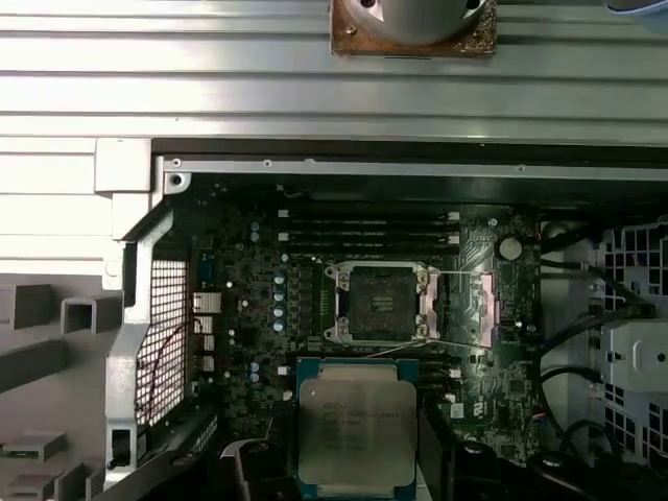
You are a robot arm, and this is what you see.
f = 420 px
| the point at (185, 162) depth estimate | 22.4cm |
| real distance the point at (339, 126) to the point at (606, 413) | 36.0cm |
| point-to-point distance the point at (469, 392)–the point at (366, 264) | 14.6cm |
